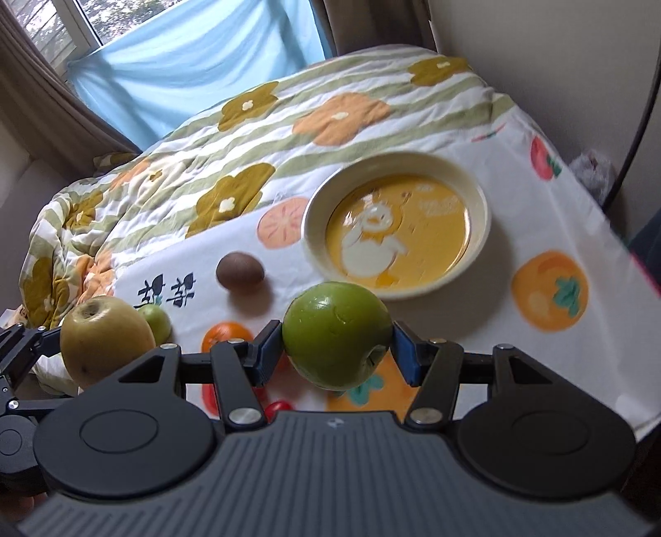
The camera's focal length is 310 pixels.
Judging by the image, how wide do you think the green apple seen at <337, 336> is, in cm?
4.5

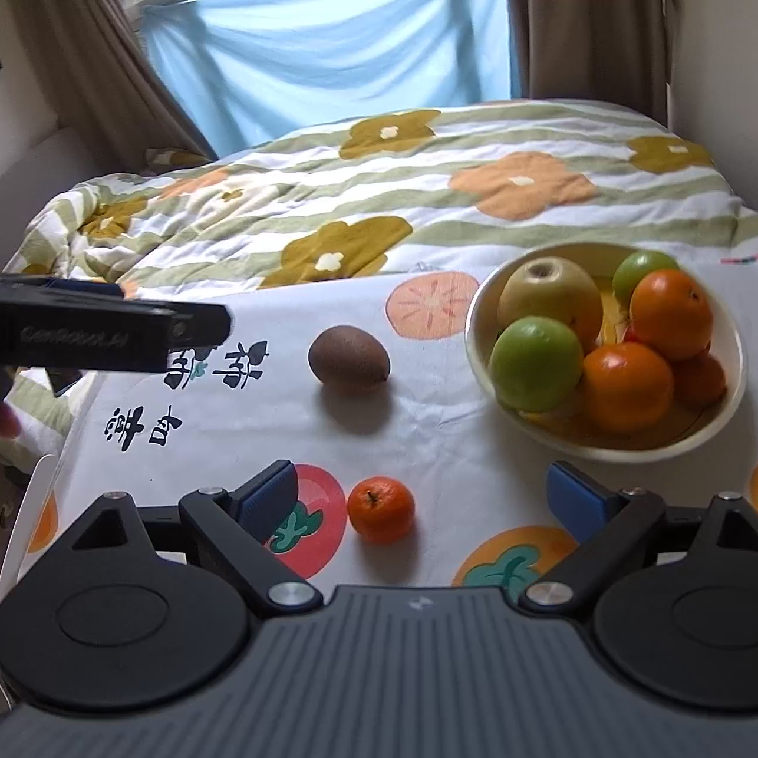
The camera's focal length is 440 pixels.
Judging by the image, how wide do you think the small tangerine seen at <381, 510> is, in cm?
3.8

